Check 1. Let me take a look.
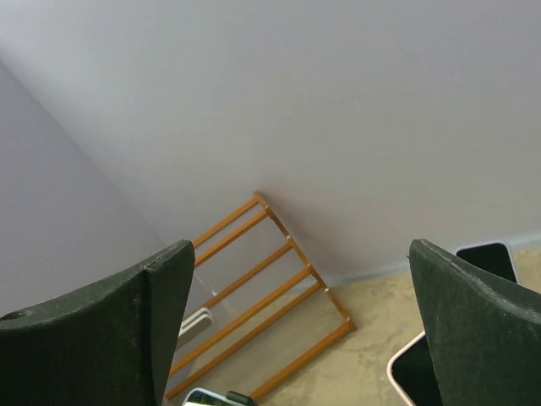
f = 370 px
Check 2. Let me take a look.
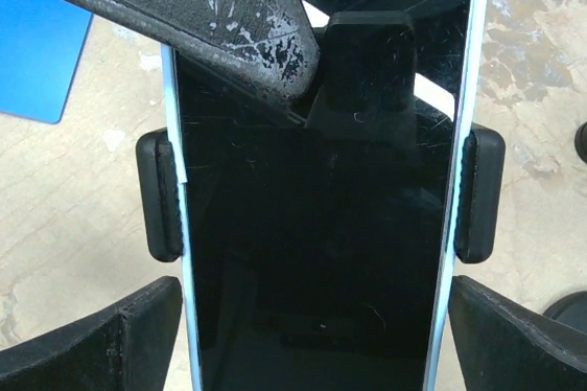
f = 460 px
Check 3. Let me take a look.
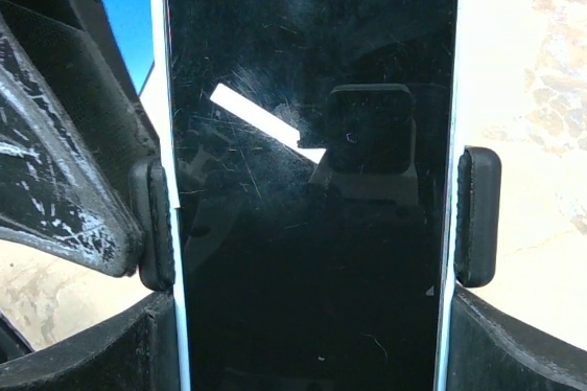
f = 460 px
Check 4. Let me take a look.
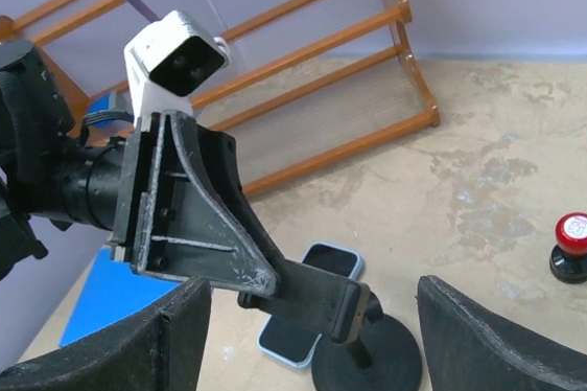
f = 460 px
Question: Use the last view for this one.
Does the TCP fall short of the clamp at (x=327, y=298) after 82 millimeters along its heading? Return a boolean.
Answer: False

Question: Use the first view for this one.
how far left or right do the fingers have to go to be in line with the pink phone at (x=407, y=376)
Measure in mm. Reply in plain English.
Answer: Approximately 76 millimeters to the right.

